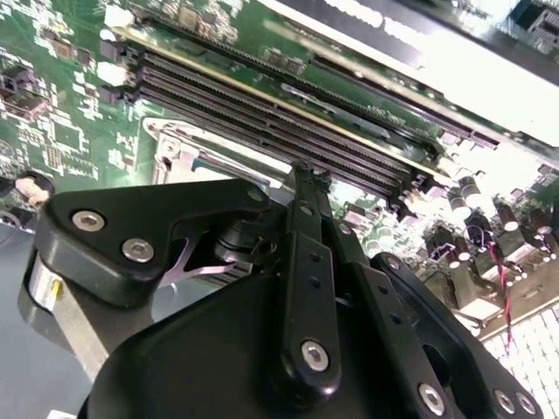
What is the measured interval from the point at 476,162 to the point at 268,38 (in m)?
0.110

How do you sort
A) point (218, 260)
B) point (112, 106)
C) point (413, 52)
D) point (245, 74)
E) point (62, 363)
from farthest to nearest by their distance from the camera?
1. point (62, 363)
2. point (112, 106)
3. point (245, 74)
4. point (218, 260)
5. point (413, 52)

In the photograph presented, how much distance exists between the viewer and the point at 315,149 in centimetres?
16.5

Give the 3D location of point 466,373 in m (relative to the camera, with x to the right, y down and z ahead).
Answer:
(0.046, 0.041, 0.084)

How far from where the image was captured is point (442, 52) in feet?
0.230

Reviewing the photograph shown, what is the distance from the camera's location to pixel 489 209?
0.177 meters

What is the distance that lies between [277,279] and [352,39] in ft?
0.187

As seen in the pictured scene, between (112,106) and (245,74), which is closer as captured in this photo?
(245,74)

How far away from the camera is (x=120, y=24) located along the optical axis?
12.4 centimetres

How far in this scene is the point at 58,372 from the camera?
192mm

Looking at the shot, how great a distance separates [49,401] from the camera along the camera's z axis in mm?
182

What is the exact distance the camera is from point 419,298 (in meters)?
0.106

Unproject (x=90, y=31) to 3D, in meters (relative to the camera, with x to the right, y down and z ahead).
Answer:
(-0.081, -0.076, 0.148)

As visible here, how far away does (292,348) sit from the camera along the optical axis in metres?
0.060

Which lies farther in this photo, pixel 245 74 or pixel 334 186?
pixel 334 186

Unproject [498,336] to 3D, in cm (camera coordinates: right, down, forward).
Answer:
(11.9, 7.0, 18.6)

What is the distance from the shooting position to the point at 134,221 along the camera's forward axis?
78mm

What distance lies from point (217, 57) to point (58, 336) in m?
0.106

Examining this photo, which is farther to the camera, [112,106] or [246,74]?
[112,106]

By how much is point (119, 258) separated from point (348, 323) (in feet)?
0.178

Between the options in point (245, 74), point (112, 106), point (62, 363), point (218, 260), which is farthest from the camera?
point (62, 363)

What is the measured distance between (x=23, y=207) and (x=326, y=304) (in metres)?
0.246

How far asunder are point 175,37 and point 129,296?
0.103 meters
